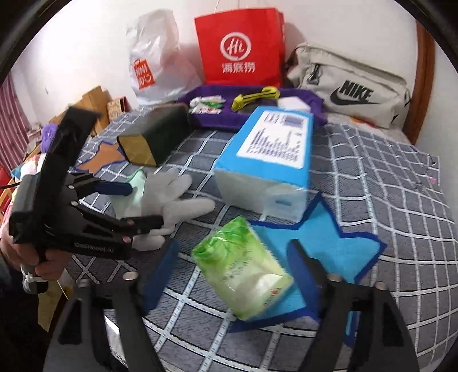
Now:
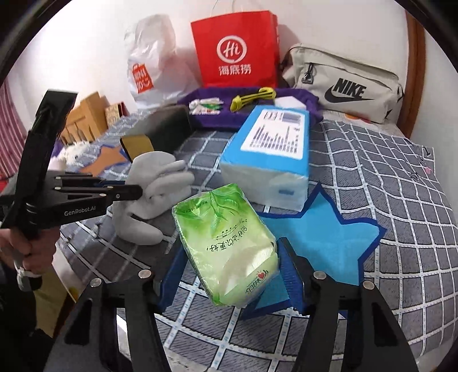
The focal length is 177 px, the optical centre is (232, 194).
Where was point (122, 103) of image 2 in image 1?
[124, 98]
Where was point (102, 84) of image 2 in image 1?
[104, 79]
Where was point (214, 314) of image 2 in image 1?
[202, 325]
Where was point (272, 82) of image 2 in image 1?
[276, 82]
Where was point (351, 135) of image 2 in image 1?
[356, 141]
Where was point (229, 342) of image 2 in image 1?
[216, 353]
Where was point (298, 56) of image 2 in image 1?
[304, 56]
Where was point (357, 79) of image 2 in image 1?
[364, 82]
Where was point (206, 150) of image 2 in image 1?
[204, 151]
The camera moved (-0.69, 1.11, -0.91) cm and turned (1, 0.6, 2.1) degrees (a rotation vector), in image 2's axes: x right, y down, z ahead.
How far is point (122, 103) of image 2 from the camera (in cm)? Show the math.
Match in image 1: (124, 98)
Lens distortion: too large to triangulate
Depth ~ 71.3 cm
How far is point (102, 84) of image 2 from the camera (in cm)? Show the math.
Match in image 1: (104, 79)
Lens distortion: too large to triangulate
Depth ~ 63.5 cm
